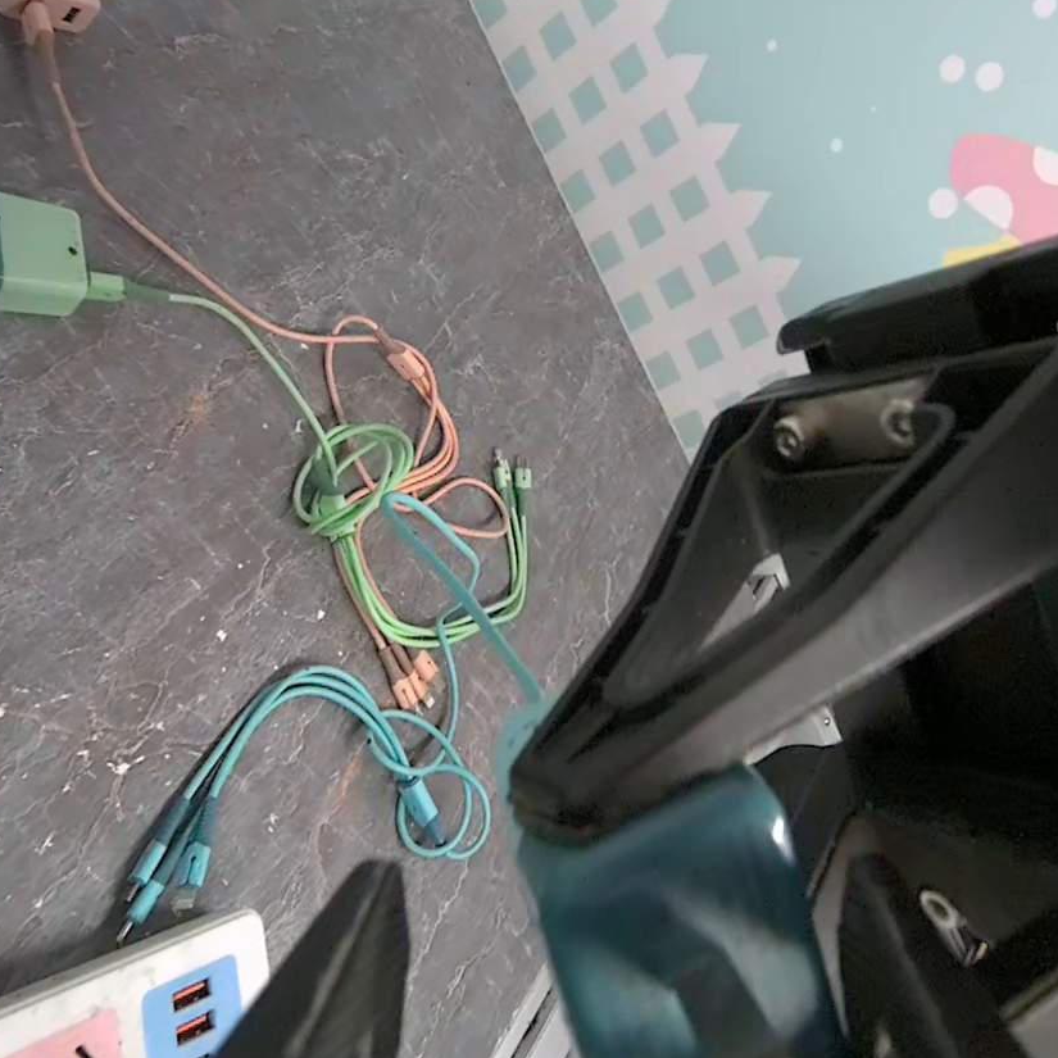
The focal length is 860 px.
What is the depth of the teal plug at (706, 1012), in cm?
8.3
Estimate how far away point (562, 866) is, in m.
0.083
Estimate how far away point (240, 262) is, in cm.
46.6
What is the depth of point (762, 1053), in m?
0.085
